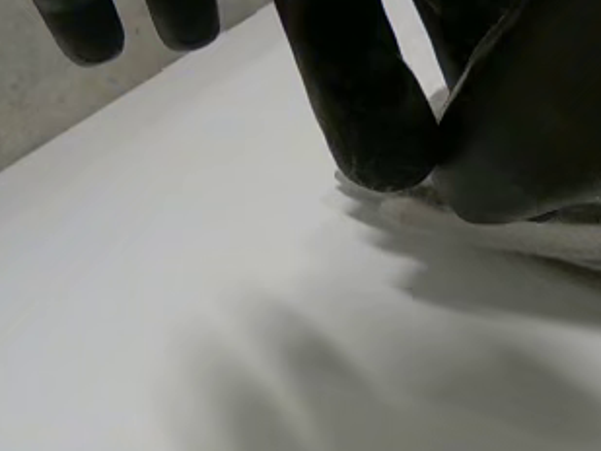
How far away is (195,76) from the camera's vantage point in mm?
635

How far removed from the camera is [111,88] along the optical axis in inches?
27.41

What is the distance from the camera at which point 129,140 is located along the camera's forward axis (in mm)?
568

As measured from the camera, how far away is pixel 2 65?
0.66 metres
